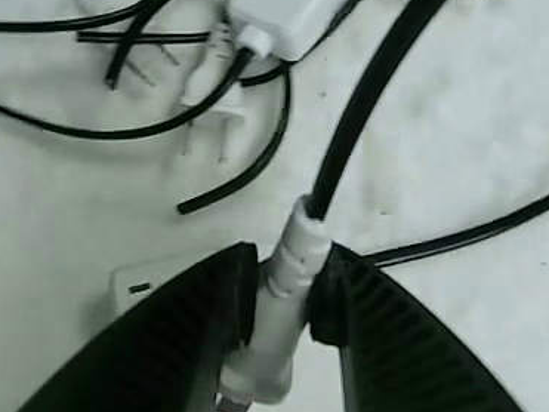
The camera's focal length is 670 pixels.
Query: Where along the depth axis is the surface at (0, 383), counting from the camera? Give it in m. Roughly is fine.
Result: Maybe 0.22 m.
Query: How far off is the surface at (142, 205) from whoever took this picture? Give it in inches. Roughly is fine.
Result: It's roughly 9 in from the lens.
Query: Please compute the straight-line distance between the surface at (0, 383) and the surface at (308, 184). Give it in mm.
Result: My estimate is 119 mm.
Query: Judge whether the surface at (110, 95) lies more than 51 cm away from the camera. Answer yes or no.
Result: no
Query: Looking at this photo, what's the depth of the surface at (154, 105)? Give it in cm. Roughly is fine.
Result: Its depth is about 25 cm.
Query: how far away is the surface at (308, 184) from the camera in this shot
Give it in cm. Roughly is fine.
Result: Around 23 cm.
